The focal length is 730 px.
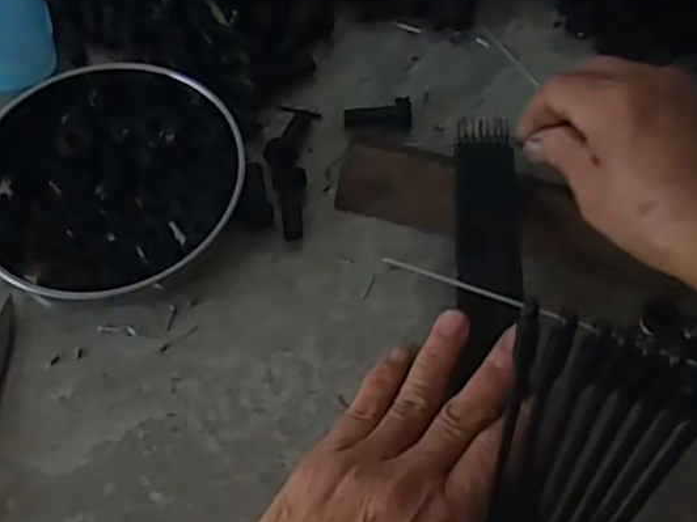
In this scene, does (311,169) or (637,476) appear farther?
(311,169)

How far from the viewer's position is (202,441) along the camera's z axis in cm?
33.6

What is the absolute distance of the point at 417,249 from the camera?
384 millimetres

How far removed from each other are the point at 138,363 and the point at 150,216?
79 millimetres

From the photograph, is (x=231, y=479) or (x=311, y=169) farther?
(x=311, y=169)

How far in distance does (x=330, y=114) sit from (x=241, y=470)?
8.18 inches

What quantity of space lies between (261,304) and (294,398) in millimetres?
52

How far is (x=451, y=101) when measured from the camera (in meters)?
0.432

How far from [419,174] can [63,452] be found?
217mm

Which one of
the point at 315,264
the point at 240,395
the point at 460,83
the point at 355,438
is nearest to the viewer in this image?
the point at 355,438

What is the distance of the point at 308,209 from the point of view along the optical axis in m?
0.396

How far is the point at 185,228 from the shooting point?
0.381 meters

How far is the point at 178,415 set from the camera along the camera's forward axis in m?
0.341

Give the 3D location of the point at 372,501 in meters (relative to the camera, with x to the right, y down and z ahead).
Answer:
(0.009, 0.093, 0.285)

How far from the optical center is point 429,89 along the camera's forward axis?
43.6 centimetres

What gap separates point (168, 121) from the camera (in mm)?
387

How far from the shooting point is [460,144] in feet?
1.233

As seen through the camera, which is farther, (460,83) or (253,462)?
(460,83)

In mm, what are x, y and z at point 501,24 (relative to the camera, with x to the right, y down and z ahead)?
(97, -150, 463)

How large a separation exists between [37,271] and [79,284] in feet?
0.086

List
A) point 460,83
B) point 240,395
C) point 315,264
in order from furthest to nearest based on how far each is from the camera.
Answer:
point 460,83 → point 315,264 → point 240,395

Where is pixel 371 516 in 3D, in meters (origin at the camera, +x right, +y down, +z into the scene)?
(0.009, 0.097, 0.283)

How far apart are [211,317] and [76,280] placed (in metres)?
0.067
